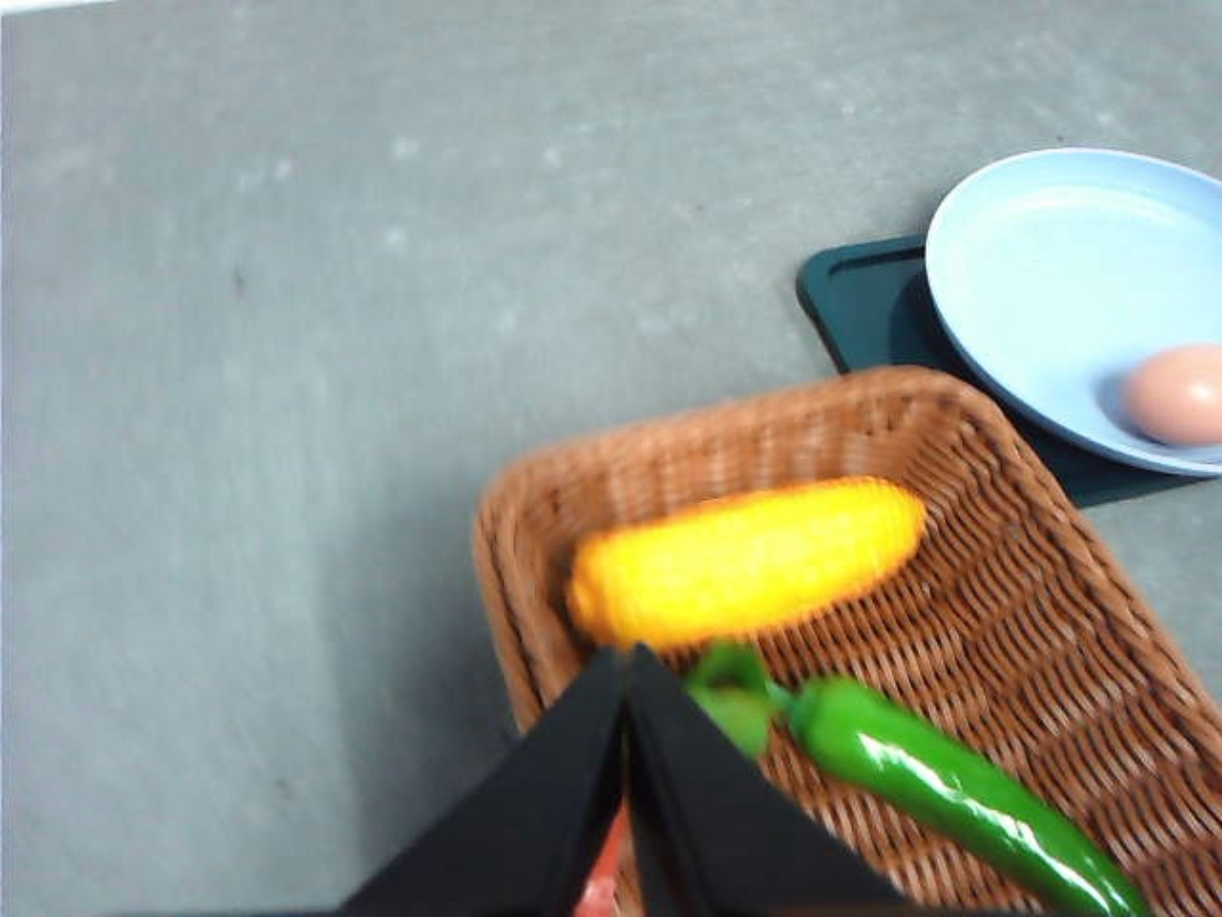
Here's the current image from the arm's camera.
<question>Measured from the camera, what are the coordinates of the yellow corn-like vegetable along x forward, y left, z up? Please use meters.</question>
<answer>(0.285, -0.036, -0.035)</answer>
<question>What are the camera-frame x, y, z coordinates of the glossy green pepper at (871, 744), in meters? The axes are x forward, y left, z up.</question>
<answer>(0.269, -0.073, -0.089)</answer>
